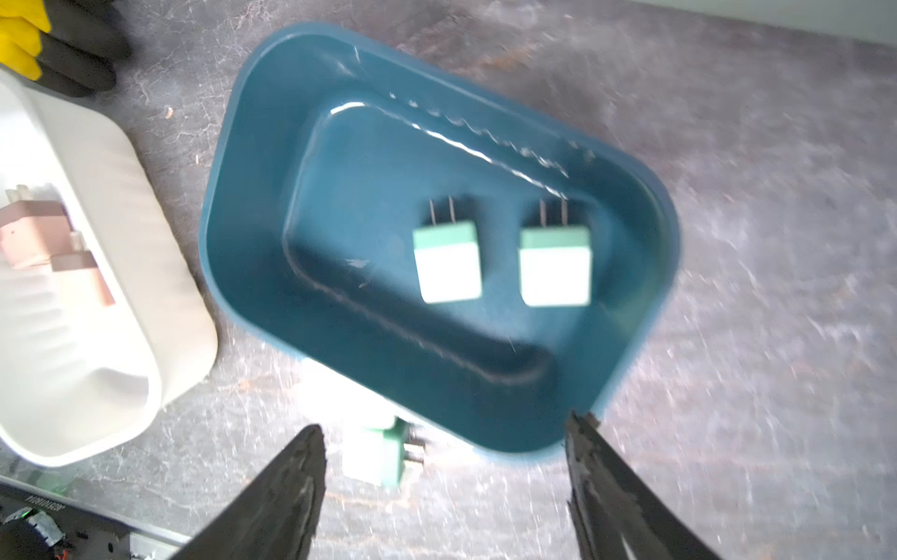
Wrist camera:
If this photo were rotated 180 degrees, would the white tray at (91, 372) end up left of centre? no
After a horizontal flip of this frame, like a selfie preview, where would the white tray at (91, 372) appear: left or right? right
